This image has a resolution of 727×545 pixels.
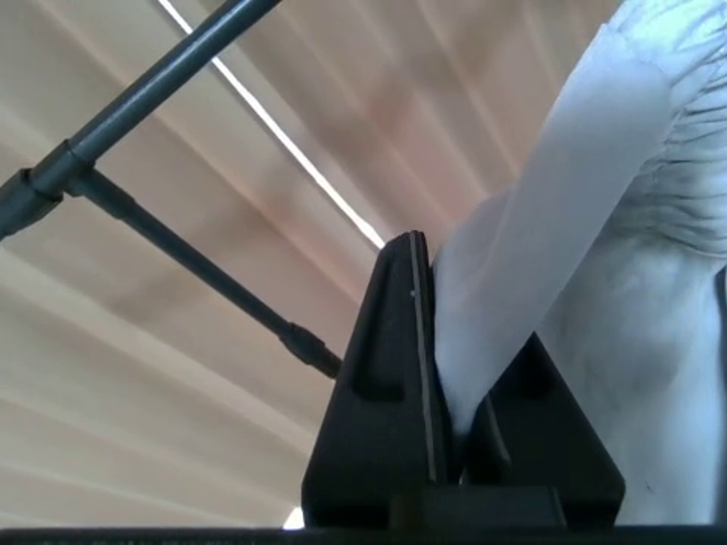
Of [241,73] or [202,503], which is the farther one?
[202,503]

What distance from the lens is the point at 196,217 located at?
2.338 feet

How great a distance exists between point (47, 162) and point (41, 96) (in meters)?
0.269

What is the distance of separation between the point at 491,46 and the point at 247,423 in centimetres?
82.0

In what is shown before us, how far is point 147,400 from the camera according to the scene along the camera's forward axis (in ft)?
2.923

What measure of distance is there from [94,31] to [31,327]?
43.4cm

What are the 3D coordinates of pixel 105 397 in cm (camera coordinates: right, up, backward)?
(-44.0, -21.2, -86.0)

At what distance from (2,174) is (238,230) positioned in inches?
11.39

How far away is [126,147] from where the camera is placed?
639 millimetres

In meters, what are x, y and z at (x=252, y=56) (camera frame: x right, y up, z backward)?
(-0.134, 0.260, -0.597)

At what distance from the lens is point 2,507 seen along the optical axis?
960mm

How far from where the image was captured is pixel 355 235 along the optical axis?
77.9cm

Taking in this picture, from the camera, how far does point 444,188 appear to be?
0.794 m

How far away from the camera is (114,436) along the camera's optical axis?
923 millimetres

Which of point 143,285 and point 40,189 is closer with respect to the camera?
point 40,189

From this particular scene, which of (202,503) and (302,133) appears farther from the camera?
(202,503)

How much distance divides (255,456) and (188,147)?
2.320ft

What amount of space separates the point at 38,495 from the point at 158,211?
2.239 ft

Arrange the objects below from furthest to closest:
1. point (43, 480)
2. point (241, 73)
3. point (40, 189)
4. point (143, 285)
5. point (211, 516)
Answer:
point (211, 516) > point (43, 480) > point (143, 285) > point (241, 73) > point (40, 189)

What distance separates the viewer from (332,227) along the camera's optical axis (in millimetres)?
771

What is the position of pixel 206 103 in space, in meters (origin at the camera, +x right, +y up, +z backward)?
(-0.197, 0.213, -0.627)

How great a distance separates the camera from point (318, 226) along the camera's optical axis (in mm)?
773

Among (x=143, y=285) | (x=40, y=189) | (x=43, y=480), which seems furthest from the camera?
(x=43, y=480)
